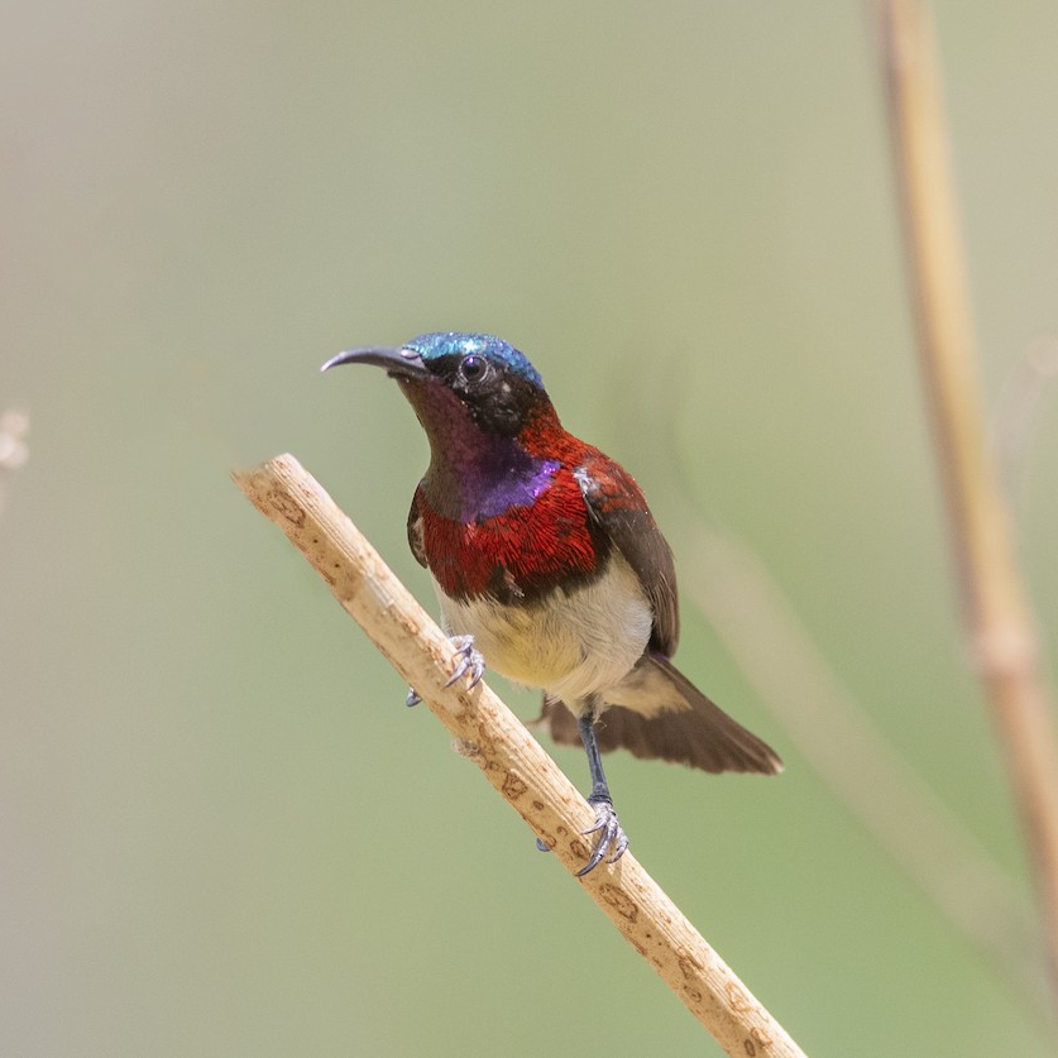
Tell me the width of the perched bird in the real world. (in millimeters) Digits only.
37
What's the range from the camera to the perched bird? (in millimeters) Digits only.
364
